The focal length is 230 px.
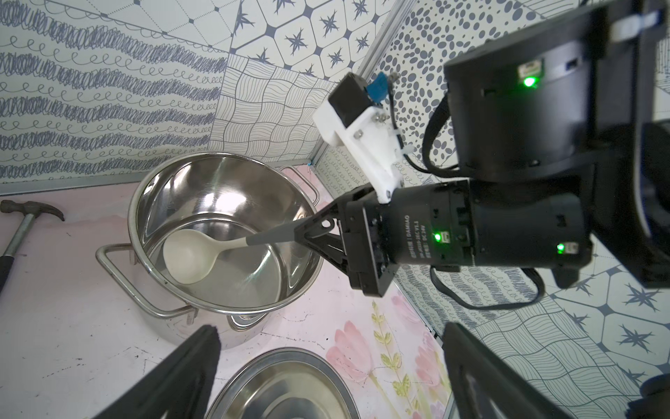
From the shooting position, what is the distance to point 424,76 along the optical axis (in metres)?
0.607

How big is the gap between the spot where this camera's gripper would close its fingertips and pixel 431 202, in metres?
0.103

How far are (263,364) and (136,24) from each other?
51.8 centimetres

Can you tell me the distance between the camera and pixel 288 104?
626mm

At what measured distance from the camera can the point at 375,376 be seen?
0.475 metres

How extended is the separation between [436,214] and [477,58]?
8.2 centimetres

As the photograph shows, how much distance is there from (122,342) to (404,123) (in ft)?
2.354

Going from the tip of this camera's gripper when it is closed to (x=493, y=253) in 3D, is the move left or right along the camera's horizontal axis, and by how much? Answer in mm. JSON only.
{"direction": "right", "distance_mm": 97}

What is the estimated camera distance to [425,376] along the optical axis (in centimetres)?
53.8

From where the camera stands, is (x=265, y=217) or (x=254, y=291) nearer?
(x=254, y=291)

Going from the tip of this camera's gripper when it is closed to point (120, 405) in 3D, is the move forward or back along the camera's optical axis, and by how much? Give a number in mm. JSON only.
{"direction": "back", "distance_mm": 36}

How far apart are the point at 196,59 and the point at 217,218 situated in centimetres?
27.9

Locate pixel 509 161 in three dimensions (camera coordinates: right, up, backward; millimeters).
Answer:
(87, 19, -115)

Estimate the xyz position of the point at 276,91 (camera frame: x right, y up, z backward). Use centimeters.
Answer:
(-13.1, 25.5, -57.0)

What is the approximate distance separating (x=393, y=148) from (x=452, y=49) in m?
0.542

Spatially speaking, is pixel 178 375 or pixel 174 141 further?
pixel 174 141

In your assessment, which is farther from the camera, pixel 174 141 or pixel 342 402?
pixel 174 141

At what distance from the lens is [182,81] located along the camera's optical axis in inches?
16.74

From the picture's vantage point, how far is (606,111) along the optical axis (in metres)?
0.100

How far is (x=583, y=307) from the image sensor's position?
482mm

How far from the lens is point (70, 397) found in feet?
0.887

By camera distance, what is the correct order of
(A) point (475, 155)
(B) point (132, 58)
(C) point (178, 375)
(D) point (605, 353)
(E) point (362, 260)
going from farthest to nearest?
(D) point (605, 353)
(B) point (132, 58)
(E) point (362, 260)
(A) point (475, 155)
(C) point (178, 375)

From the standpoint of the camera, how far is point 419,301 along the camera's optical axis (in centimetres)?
72.3

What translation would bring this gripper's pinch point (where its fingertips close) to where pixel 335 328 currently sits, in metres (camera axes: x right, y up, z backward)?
(0.009, -0.195, -0.401)

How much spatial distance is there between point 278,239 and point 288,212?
217 millimetres

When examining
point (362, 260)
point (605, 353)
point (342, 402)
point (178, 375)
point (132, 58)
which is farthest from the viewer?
point (605, 353)

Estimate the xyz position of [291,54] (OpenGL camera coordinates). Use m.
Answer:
(-0.087, 0.312, -0.525)
